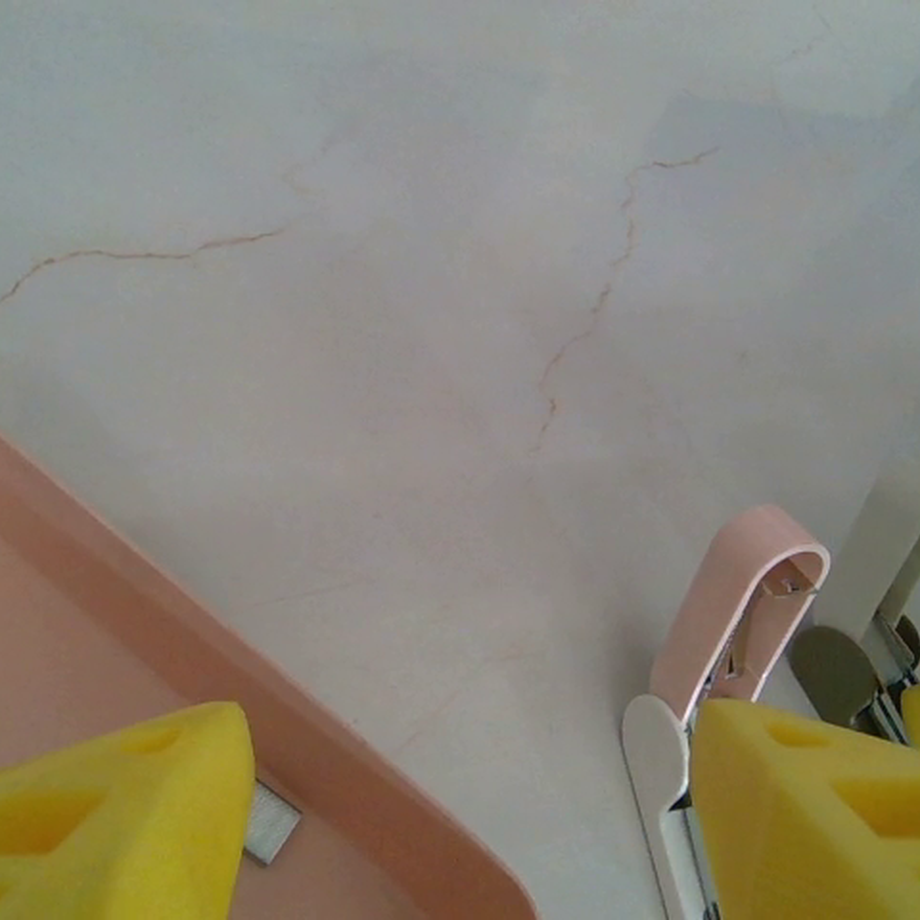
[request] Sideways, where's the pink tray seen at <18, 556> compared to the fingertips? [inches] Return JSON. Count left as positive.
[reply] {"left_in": 4.0}
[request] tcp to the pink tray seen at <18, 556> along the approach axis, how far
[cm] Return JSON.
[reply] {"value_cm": 7.4}
